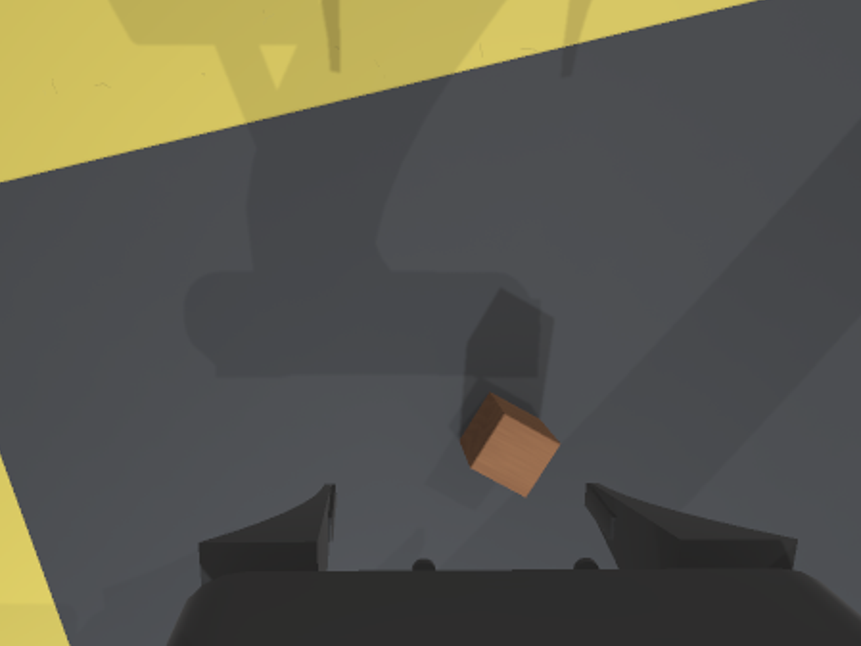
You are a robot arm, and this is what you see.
Q: in the tool frame, how should the end effector translate to align with the point at column 564, row 10?
Right: 50 mm; up: 163 mm
How far is the cube laterally from where the fingertips are?
Right: 28 mm
How far forward along the gripper's axis does the cube sit relative to the gripper's fingertips?
47 mm
How far forward along the gripper's axis does the point at column 564, row 10 sit relative to the gripper's fingertips?
80 mm
